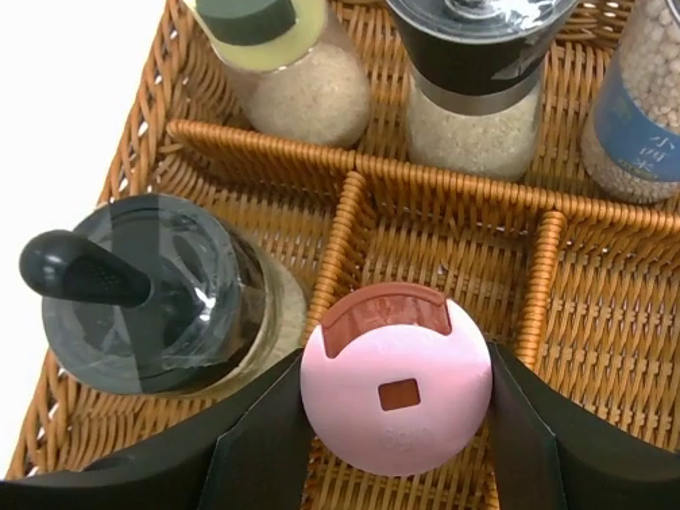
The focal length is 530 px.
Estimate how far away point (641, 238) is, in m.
0.223
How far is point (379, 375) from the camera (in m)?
0.124
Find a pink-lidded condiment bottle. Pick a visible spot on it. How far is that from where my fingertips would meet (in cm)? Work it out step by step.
Where the fingertips would meet: pixel (400, 359), depth ~ 14.9 cm
Pink-lidded condiment bottle: pixel (398, 387), depth ~ 12.4 cm
Forward = object depth - fingertip depth = 12.4 - 14.9 = -2.5 cm
Right of the fingertips ~ 0.0 cm
Down from the fingertips ~ 0.3 cm
Distance = sqrt(forward**2 + right**2 + down**2) = sqrt((-2.5)**2 + 0.0**2 + 0.3**2) = 2.5 cm
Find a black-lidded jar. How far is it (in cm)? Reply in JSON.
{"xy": [153, 293], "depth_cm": 15.3}
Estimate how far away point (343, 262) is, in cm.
22.0
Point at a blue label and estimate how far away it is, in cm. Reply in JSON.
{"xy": [664, 138], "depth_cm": 18.1}
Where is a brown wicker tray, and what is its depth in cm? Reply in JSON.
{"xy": [659, 354], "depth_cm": 24.6}
